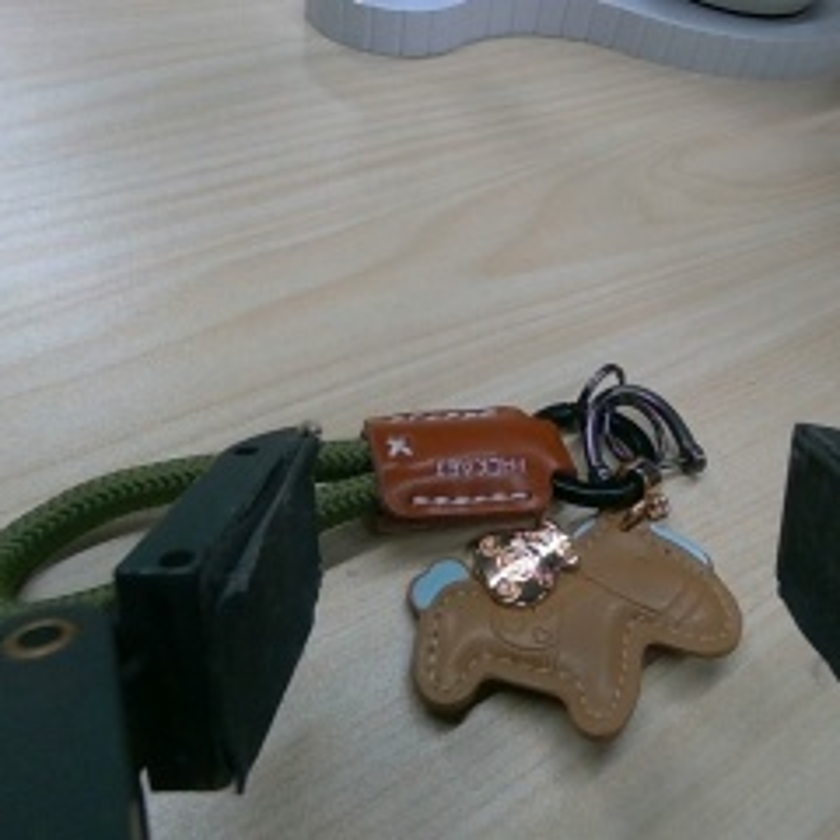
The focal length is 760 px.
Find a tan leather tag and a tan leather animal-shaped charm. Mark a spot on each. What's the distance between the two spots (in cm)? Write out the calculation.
Tan leather tag: at (467, 463), depth ≈ 13.8 cm
Tan leather animal-shaped charm: at (642, 596), depth ≈ 13.3 cm
Difference across the image ≈ 3.9 cm
Depth difference = 13.8 − 13.3 = 0.5 cm
Straight-line distance = √(difference across the image² + depth difference²) = √(3.9² + 0.5²) = 3.9 cm
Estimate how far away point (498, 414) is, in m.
0.149
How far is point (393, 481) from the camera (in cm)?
13.3
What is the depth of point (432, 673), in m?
0.122
